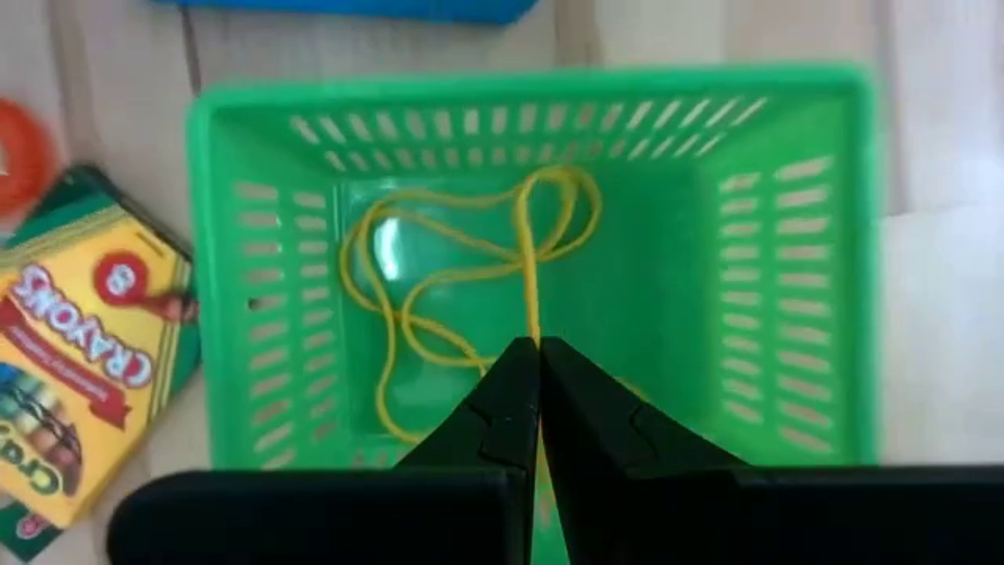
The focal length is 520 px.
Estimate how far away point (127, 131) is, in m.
0.17
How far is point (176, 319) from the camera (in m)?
0.16
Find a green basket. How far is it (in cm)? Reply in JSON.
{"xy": [785, 283], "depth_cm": 13.5}
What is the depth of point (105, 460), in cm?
16.3
